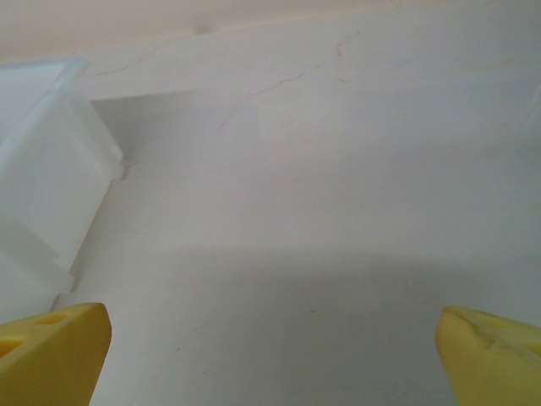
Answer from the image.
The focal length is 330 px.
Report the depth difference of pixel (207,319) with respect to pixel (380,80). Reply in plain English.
Around -107mm, I think.
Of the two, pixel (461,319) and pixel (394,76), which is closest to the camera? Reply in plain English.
Looks like pixel (461,319).
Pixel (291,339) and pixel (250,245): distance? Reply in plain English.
58mm or so.
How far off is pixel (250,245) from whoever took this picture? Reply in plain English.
Around 193mm.
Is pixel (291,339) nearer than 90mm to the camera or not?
no
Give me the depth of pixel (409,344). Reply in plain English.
I'd say 147mm.
